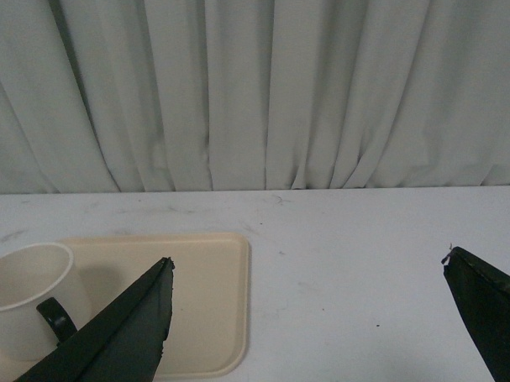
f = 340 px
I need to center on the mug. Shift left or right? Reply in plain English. Horizontally, the mug is offset from the gripper to the left.
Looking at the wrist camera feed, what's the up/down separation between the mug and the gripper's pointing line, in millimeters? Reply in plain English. On the wrist cam picture, the mug is away from where the fingers aim, vertically, by 178 millimetres down.
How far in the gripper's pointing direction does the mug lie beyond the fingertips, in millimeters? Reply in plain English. Looking down the gripper's axis, the fingertips are behind the mug by 141 millimetres.
